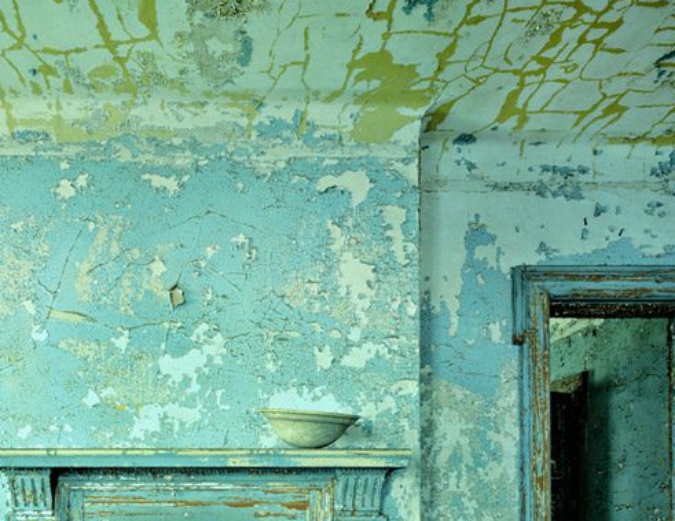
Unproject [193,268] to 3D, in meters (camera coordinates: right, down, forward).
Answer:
(-0.67, 0.04, 3.57)

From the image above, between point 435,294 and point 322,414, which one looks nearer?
point 322,414

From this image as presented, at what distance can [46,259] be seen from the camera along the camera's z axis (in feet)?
11.3

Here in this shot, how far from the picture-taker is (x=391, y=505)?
3.61 metres

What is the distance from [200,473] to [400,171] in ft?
5.53

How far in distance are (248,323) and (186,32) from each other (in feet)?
4.19

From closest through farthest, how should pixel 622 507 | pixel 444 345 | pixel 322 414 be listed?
pixel 322 414, pixel 444 345, pixel 622 507

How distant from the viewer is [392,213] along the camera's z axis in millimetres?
3774

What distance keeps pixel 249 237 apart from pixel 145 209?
0.50m

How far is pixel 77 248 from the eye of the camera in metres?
3.49

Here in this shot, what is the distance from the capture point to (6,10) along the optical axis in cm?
285

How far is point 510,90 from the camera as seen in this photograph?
374 centimetres

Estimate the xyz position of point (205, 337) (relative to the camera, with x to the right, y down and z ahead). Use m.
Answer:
(-0.61, 0.35, 3.52)

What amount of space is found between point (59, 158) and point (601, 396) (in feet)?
15.5

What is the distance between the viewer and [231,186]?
12.1ft

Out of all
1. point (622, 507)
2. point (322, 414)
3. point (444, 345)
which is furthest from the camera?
point (622, 507)

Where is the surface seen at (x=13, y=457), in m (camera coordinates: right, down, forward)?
(-1.37, 0.83, 3.07)

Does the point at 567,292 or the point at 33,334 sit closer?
the point at 33,334

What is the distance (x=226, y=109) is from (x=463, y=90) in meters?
1.06

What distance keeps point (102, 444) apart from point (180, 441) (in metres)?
0.36

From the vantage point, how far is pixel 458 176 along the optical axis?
4.19 meters

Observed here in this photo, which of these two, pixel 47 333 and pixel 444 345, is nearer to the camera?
pixel 47 333

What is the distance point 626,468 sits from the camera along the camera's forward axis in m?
6.06
